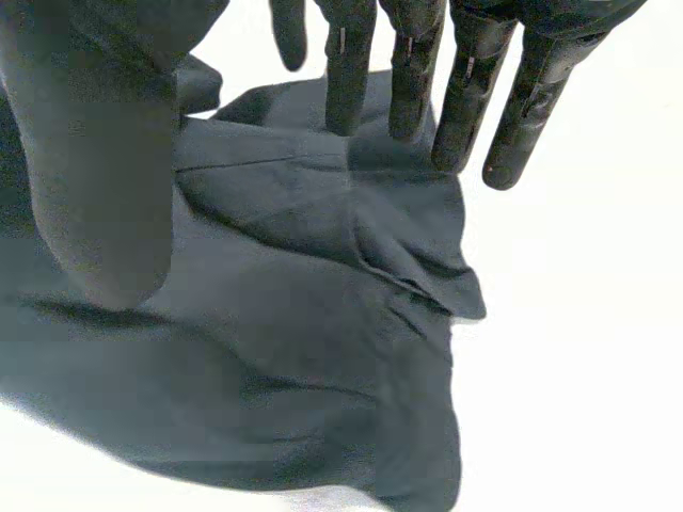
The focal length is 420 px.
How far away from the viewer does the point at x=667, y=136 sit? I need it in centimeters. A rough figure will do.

Its depth is about 52 centimeters.

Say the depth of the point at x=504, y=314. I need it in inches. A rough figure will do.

Maybe 13 inches.

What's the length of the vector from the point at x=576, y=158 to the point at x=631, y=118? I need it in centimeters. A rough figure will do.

About 8 centimeters apart.

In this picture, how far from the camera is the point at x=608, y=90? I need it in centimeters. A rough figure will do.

I'd estimate 56 centimeters.

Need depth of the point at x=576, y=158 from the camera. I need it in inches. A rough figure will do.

Estimated at 23 inches.

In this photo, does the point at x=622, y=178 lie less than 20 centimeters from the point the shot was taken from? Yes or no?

No.

